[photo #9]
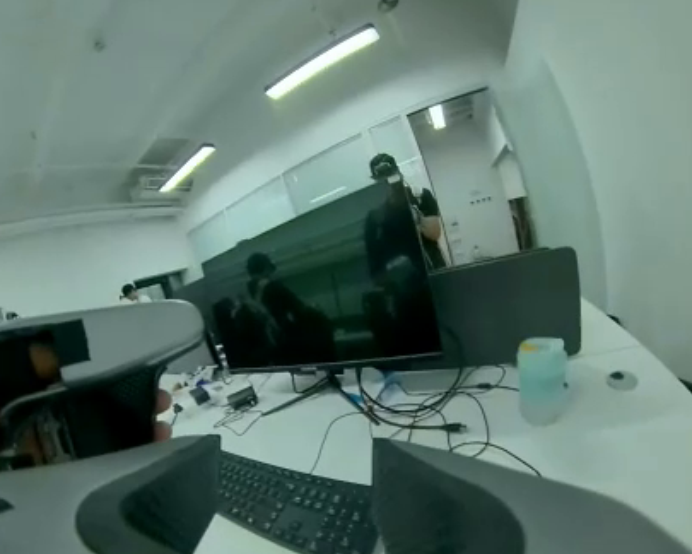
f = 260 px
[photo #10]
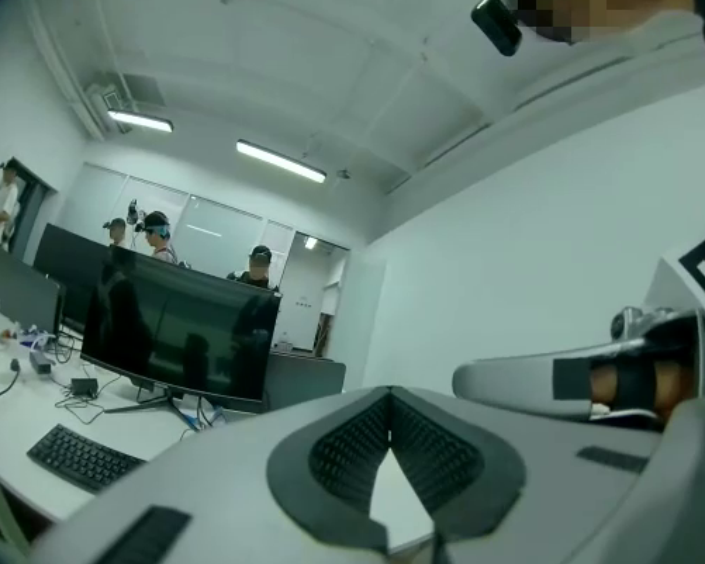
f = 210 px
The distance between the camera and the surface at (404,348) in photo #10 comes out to 1.85 meters.
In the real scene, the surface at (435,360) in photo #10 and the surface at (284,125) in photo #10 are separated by 3.46 meters, point to point.
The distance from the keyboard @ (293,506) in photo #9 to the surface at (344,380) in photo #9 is 0.36 meters.
